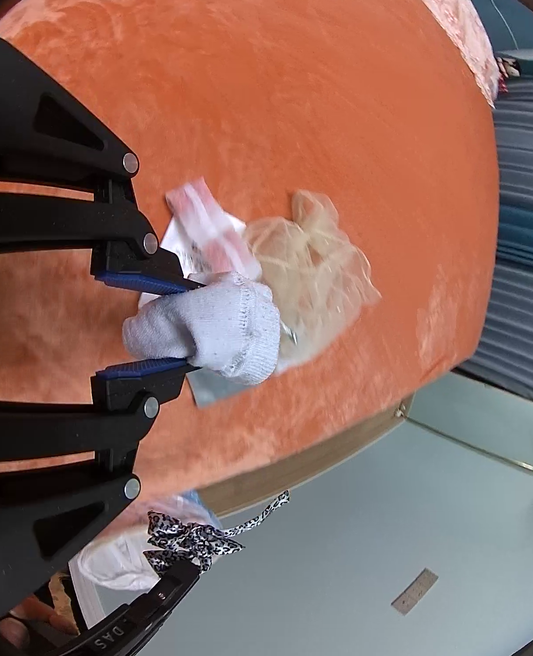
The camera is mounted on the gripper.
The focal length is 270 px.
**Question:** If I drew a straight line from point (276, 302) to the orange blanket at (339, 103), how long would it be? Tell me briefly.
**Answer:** ~11.5 inches

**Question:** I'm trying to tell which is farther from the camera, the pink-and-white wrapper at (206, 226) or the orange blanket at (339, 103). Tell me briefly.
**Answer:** the orange blanket

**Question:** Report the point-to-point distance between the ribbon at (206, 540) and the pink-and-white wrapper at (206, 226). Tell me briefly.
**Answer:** 9.5 inches

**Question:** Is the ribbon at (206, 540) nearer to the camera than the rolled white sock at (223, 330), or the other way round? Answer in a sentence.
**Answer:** That's the rolled white sock.

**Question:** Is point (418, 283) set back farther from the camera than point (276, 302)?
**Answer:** Yes.

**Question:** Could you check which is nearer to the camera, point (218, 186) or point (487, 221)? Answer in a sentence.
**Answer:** The nearer one is point (218, 186).

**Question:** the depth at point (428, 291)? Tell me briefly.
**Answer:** Roughly 20.7 inches from the viewpoint.

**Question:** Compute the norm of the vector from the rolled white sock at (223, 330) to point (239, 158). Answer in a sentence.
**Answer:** My estimate is 8.2 inches.

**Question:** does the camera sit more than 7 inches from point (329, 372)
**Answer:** Yes.

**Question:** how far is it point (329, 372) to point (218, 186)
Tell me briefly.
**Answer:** Roughly 11.6 inches.

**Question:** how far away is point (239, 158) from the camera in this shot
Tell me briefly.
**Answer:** Depth: 9.0 inches.

